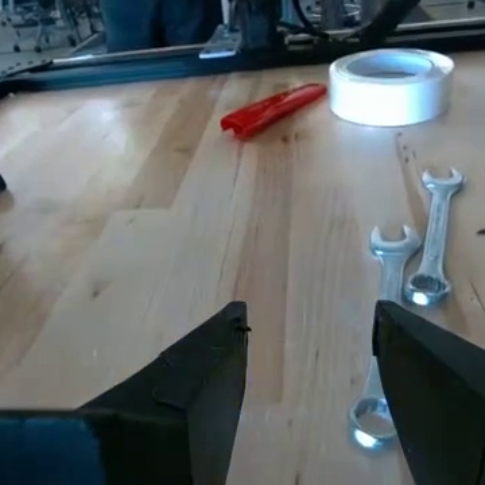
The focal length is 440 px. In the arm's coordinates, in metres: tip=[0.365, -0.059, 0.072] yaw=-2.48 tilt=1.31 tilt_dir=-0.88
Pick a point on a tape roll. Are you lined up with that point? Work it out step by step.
Tape roll: at (390, 82)
Where the gripper would land if lowered vertically: (329, 483)
Offset right in the image ≈ 0.083 m
Offset up in the image ≈ 0.308 m
Image right, in the arm's axes = (cos(yaw), sin(yaw)) = (cos(-2.48), sin(-2.48)) = (-0.789, -0.614)
Image up, in the arm's axes = (-sin(yaw), cos(yaw)) = (0.614, -0.789)
Move = offset right × image right + offset up × image up = 0.083 × (-0.789, -0.614) + 0.308 × (0.614, -0.789) = (0.124, -0.294) m
New position = tip + move = (0.365, -0.059) + (0.124, -0.294) = (0.489, -0.353) m
Length of the move = √(0.124² + (-0.294)²) = 0.319 m
Lined up (within 0.02 m)? 0.319 ≥ 0.02, so no
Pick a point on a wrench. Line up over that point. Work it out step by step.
Wrench: at (372, 425)
Where the gripper would land if lowered vertically: (329, 483)
Offset right in the image ≈ 0.019 m
Offset up in the image ≈ 0.021 m
Image right, in the arm's axes = (cos(yaw), sin(yaw)) = (cos(-2.48), sin(-2.48)) = (-0.789, -0.614)
Image up, in the arm's axes = (-sin(yaw), cos(yaw)) = (0.614, -0.789)
Move = offset right × image right + offset up × image up = 0.019 × (-0.789, -0.614) + 0.021 × (0.614, -0.789) = (-0.002, -0.028) m
New position = tip + move = (0.365, -0.059) + (-0.002, -0.028) = (0.363, -0.087) m
Length of the move = √((-0.002)² + (-0.028)²) = 0.028 m
Lined up to begin with (within 0.02 m)? 0.028 ≥ 0.02, so no
